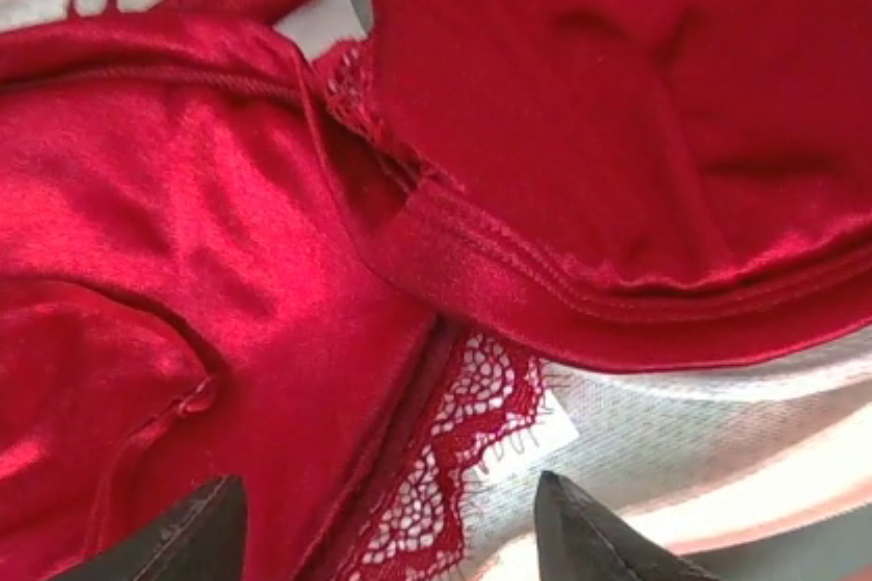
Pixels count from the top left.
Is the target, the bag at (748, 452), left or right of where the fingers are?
Right.
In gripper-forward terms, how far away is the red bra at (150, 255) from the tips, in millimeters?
About 51 mm, forward only.
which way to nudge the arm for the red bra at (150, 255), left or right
The red bra at (150, 255)? left.
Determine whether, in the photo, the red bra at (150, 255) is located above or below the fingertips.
In the photo, the red bra at (150, 255) is above the fingertips.
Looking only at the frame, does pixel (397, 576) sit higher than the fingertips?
No.
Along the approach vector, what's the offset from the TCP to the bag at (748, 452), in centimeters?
About 1.3 cm along the axis.
